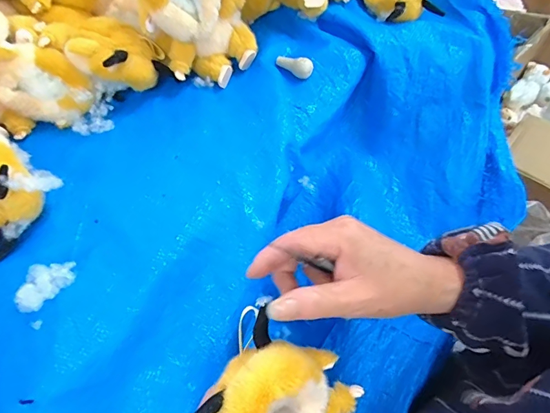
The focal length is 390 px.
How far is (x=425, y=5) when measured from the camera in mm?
516

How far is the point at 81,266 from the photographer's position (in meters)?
0.336

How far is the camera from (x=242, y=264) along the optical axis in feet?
1.194

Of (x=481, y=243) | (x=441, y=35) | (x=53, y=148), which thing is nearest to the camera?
(x=481, y=243)

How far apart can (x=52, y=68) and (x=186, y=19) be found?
0.486 feet

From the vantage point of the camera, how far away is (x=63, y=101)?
40.5 cm

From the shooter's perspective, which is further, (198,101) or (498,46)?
(498,46)

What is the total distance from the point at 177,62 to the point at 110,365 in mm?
310

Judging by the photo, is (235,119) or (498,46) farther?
(498,46)

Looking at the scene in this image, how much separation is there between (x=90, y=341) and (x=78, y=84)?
0.862ft

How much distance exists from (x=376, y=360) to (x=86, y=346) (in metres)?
0.261

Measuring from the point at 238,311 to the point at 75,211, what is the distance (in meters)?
0.184

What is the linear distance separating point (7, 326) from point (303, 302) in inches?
9.64

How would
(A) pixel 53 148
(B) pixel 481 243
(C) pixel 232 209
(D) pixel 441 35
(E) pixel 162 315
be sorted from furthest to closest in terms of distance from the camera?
(D) pixel 441 35 → (A) pixel 53 148 → (C) pixel 232 209 → (E) pixel 162 315 → (B) pixel 481 243

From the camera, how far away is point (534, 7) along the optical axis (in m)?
1.330

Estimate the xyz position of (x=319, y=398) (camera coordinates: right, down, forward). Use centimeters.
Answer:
(2.8, 12.3, 25.1)

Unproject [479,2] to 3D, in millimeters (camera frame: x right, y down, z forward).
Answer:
(268, -268, 512)

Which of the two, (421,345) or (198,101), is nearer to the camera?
(421,345)

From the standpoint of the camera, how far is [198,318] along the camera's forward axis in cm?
35.6

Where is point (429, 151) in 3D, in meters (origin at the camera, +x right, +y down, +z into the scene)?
(0.209, -0.074, 0.529)

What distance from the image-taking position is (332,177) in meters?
0.543

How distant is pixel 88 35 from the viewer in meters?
0.393

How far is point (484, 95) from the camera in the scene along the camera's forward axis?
49.8 cm
